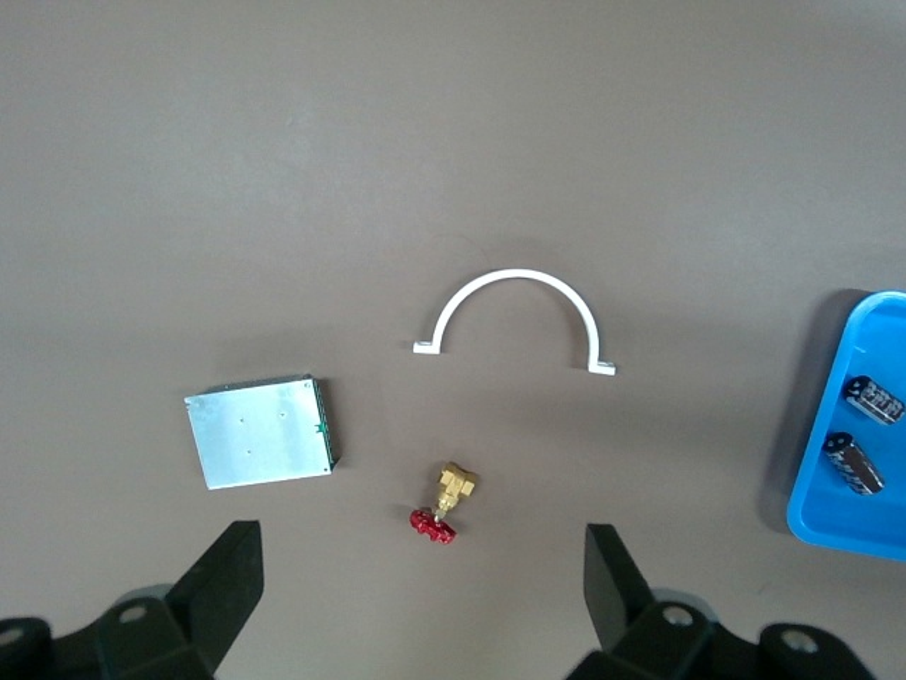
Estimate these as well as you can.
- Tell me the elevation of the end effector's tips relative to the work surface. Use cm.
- approx. 39.8 centimetres
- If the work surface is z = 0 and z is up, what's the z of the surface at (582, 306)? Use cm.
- approx. 2.5 centimetres
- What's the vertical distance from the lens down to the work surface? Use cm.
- approx. 54.8 centimetres
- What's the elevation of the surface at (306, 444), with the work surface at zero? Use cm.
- approx. 3.6 centimetres
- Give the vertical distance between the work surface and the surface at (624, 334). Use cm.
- approx. 0.0 centimetres
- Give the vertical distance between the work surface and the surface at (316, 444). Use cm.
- approx. 3.6 centimetres
